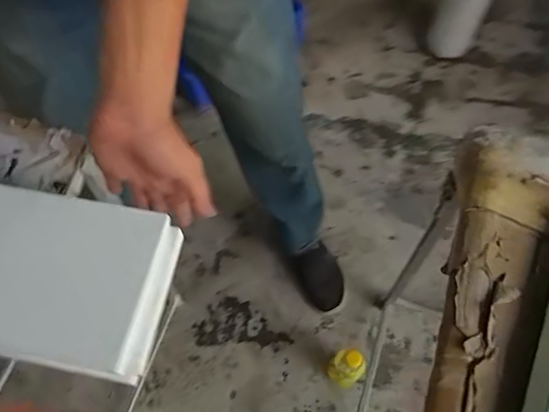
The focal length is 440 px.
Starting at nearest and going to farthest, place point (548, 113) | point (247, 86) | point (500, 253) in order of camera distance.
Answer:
point (500, 253), point (247, 86), point (548, 113)

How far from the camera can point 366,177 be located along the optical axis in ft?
3.973

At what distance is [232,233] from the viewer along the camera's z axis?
3.627 feet

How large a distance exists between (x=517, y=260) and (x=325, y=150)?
831 mm

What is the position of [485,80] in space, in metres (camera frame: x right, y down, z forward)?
(0.607, -0.358, 1.340)

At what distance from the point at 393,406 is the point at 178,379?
1.514ft

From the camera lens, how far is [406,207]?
1.152 metres

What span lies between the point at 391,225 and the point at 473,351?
772 millimetres

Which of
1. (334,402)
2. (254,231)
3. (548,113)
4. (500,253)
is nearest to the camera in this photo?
(500,253)

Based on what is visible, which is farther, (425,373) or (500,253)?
(425,373)

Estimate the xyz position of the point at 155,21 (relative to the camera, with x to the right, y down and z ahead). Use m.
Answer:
(-0.090, -0.139, 0.339)

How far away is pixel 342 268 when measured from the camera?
106.0cm

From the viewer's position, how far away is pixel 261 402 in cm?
90.7

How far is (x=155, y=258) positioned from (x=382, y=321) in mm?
712

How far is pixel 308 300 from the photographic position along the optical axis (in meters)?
1.013

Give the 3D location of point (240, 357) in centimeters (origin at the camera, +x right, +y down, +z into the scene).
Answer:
(-7.5, 33.8, 94.9)

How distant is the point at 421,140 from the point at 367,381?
669 mm

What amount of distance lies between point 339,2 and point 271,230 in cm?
96.3

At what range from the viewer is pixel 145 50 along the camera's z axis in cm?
34.5

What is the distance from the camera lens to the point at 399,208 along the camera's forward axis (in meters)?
1.155

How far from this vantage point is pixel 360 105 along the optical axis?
1.304 meters

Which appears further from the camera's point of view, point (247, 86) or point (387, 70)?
point (387, 70)

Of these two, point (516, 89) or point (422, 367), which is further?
point (516, 89)
